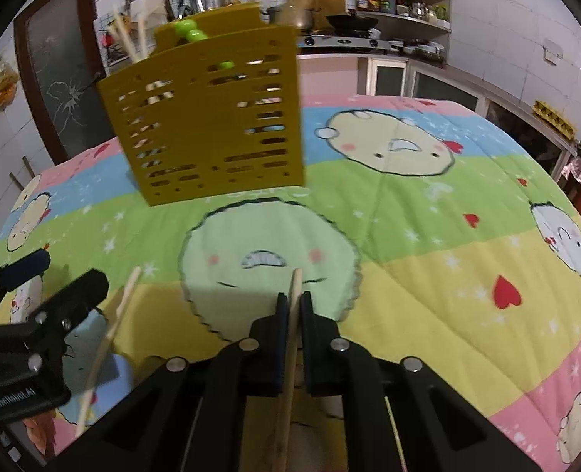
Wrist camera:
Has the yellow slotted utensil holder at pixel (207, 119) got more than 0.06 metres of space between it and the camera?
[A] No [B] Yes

B

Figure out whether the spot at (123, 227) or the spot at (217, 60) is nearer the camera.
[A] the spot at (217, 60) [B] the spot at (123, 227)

A

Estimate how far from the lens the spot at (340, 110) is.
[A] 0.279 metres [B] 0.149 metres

A

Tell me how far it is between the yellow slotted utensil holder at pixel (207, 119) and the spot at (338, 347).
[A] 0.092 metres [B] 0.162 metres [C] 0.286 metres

B

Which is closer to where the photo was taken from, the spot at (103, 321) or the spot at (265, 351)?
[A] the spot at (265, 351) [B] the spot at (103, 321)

A

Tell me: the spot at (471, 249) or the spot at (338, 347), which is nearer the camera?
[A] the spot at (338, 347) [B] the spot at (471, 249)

A

